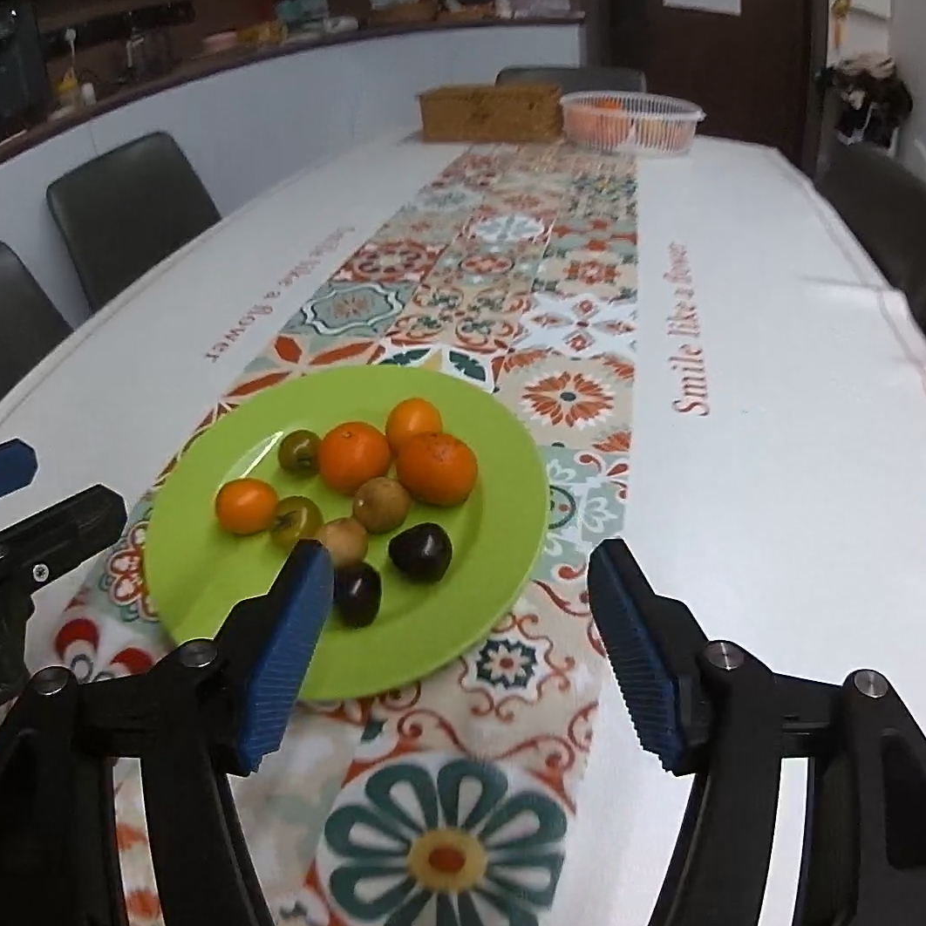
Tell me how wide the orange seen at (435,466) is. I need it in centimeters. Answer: 4.0 centimeters
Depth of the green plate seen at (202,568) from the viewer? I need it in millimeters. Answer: 247 millimeters
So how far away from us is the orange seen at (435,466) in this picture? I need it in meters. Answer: 0.257 meters
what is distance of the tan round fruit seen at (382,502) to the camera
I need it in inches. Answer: 10.0 inches
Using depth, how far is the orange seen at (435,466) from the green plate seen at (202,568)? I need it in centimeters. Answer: 13.4 centimeters
